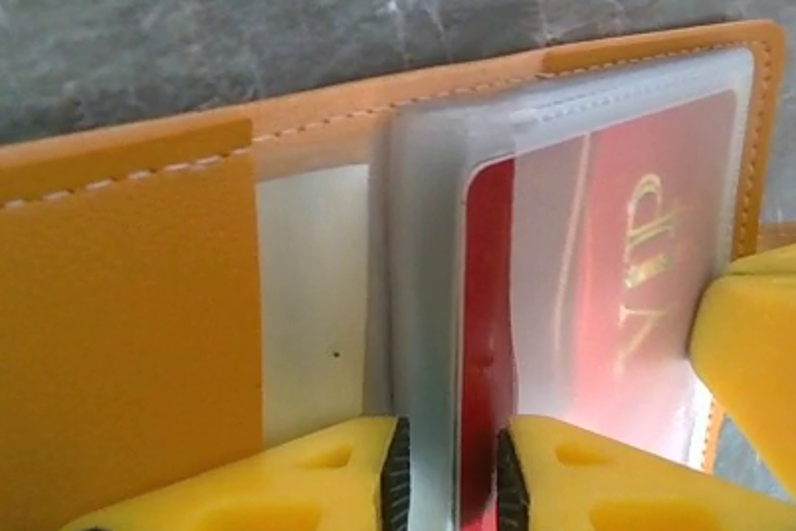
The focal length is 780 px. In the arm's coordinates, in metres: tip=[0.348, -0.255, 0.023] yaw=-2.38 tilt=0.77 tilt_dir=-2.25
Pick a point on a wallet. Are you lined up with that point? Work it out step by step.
Wallet: at (70, 323)
Where the gripper would land, going straight down: (451, 450)
Gap right in the picture ≈ -0.036 m
Gap up in the picture ≈ 0.032 m
Picture right, in the arm's axes = (cos(yaw), sin(yaw)) = (cos(-2.38), sin(-2.38)) = (-0.724, -0.690)
Picture up, in the arm's axes = (-sin(yaw), cos(yaw)) = (0.690, -0.724)
Move = gap right × picture right + gap up × picture up = -0.036 × (-0.724, -0.690) + 0.032 × (0.690, -0.724) = (0.048, 0.002) m
Target = tip + move = (0.348, -0.255) + (0.048, 0.002) = (0.396, -0.253) m
Distance to move = √(0.048² + 0.002²) = 0.048 m
Lined up (within 0.02 m)? 0.048 ≥ 0.02, so no
